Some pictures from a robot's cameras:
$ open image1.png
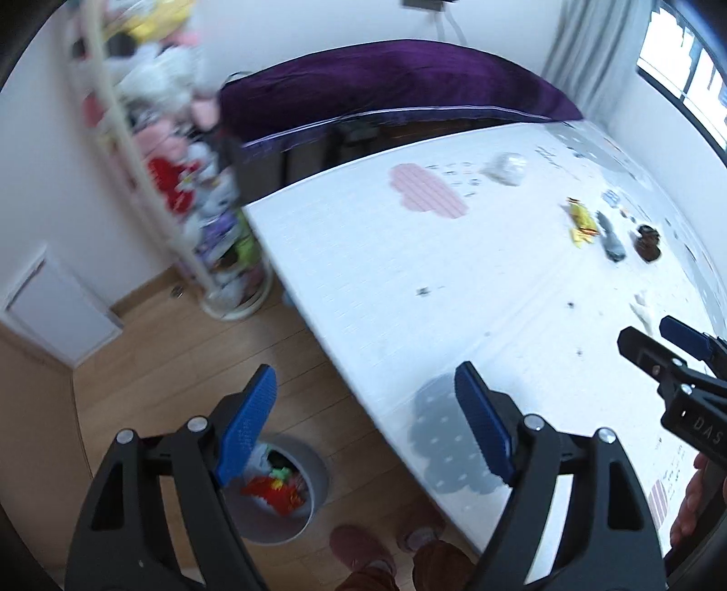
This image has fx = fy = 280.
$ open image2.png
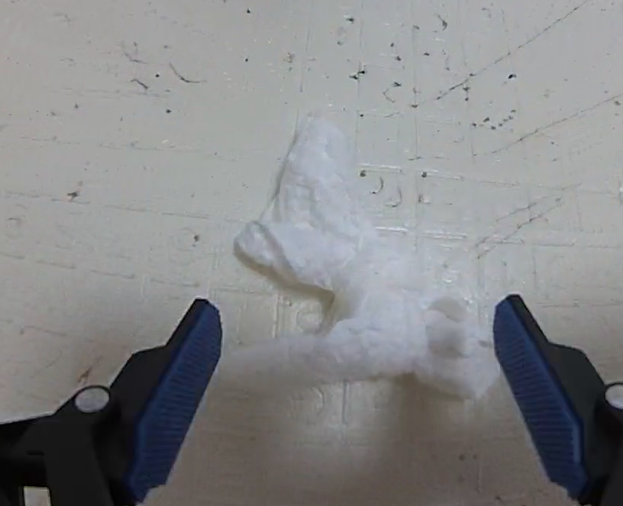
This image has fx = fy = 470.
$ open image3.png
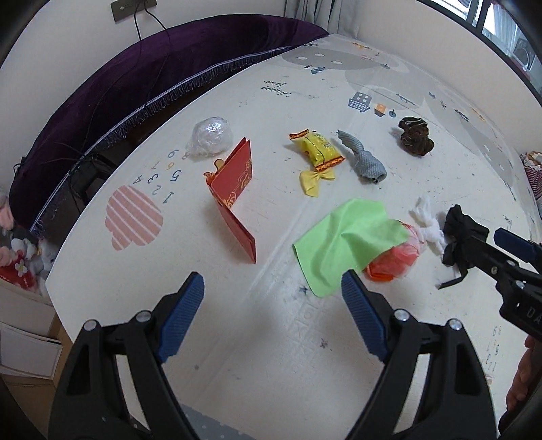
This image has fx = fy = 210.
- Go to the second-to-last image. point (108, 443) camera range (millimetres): 74
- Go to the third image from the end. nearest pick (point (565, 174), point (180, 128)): point (180, 128)
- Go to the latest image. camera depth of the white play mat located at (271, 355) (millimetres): 217
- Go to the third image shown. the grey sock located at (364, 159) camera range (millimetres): 316
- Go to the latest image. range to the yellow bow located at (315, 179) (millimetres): 319
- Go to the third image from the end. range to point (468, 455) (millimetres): 251
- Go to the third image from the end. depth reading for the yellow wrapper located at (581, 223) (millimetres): 418
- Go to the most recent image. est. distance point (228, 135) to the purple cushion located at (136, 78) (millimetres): 314
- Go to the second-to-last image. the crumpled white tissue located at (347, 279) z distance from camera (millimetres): 142
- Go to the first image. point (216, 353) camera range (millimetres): 789
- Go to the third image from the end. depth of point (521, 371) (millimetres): 298
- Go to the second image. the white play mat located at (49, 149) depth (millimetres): 169
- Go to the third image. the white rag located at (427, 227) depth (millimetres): 271
